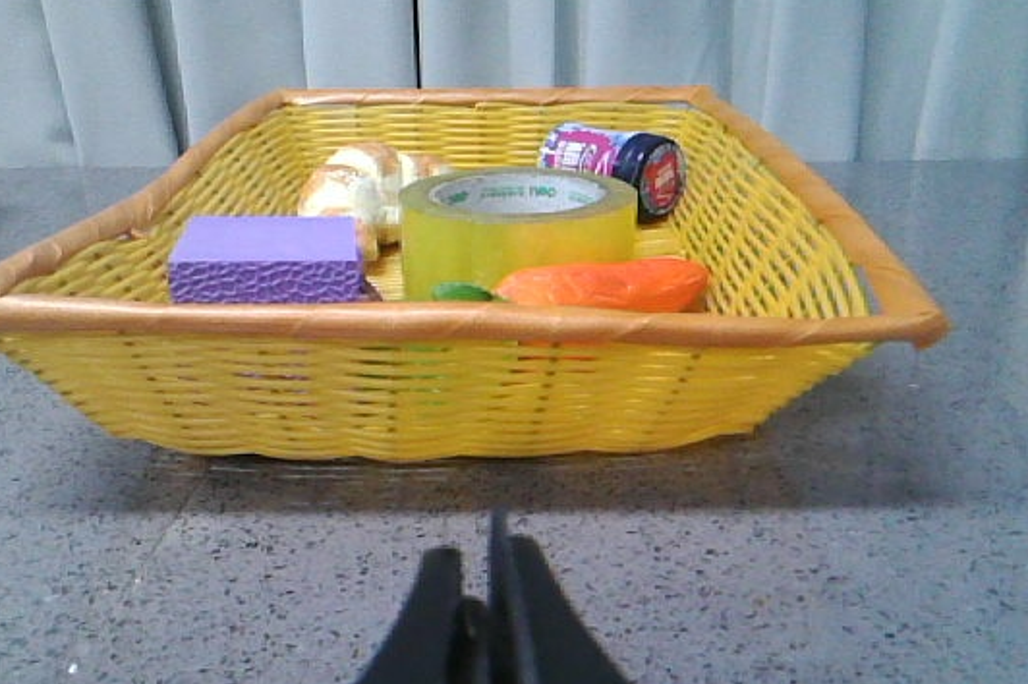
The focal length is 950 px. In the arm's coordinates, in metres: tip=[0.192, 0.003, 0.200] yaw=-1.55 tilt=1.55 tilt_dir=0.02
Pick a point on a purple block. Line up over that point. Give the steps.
Purple block: pixel (267, 259)
Where the gripper would land: below the image
Gap right in the image: about -0.069 m
Gap up in the image: about 0.197 m
Image right, in the arm's axes = (cos(yaw), sin(yaw)) = (cos(-1.55), sin(-1.55)) = (0.021, -1.000)
Image up, in the arm's axes = (-sin(yaw), cos(yaw)) = (1.000, 0.021)
Move = gap right * image right + gap up * image up = -0.069 * (0.021, -1.000) + 0.197 * (1.000, 0.021) = (0.196, 0.073) m
Target = tip + move = (0.192, 0.003) + (0.196, 0.073) = (0.388, 0.076) m
Length of the move = sqrt(0.196^2 + 0.073^2) = 0.209 m
Already lined up (within 0.02 m)? 0.209 >= 0.02, so no
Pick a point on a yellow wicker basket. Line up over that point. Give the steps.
Yellow wicker basket: pixel (431, 379)
Where the gripper would land: below the image
Gap right in the image: about -0.017 m
Gap up in the image: about 0.160 m
Image right, in the arm's axes = (cos(yaw), sin(yaw)) = (cos(-1.55), sin(-1.55)) = (0.021, -1.000)
Image up, in the arm's axes = (-sin(yaw), cos(yaw)) = (1.000, 0.021)
Move = gap right * image right + gap up * image up = -0.017 * (0.021, -1.000) + 0.160 * (1.000, 0.021) = (0.160, 0.020) m
Target = tip + move = (0.192, 0.003) + (0.160, 0.020) = (0.352, 0.023) m
Length of the move = sqrt(0.160^2 + 0.020^2) = 0.161 m
Already lined up (within 0.02 m)? 0.161 >= 0.02, so no
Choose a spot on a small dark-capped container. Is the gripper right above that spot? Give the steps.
Small dark-capped container: pixel (621, 159)
Where the gripper would land: below the image
Gap right in the image: about 0.079 m
Gap up in the image: about 0.440 m
Image right, in the arm's axes = (cos(yaw), sin(yaw)) = (cos(-1.55), sin(-1.55)) = (0.021, -1.000)
Image up, in the arm's axes = (-sin(yaw), cos(yaw)) = (1.000, 0.021)
Move = gap right * image right + gap up * image up = 0.079 * (0.021, -1.000) + 0.440 * (1.000, 0.021) = (0.442, -0.070) m
Target = tip + move = (0.192, 0.003) + (0.442, -0.070) = (0.634, -0.067) m
Length of the move = sqrt(0.442^2 + (-0.070)^2) = 0.448 m
Lined up (within 0.02 m)? 0.448 >= 0.02, so no
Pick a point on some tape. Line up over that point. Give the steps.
Tape: pixel (518, 230)
Where the gripper would land: below the image
Gap right in the image: about 0.015 m
Gap up in the image: about 0.287 m
Image right, in the arm's axes = (cos(yaw), sin(yaw)) = (cos(-1.55), sin(-1.55)) = (0.021, -1.000)
Image up, in the arm's axes = (-sin(yaw), cos(yaw)) = (1.000, 0.021)
Move = gap right * image right + gap up * image up = 0.015 * (0.021, -1.000) + 0.287 * (1.000, 0.021) = (0.287, -0.009) m
Target = tip + move = (0.192, 0.003) + (0.287, -0.009) = (0.479, -0.006) m
Length of the move = sqrt(0.287^2 + (-0.009)^2) = 0.287 m
Already lined up (within 0.02 m)? 0.287 >= 0.02, so no
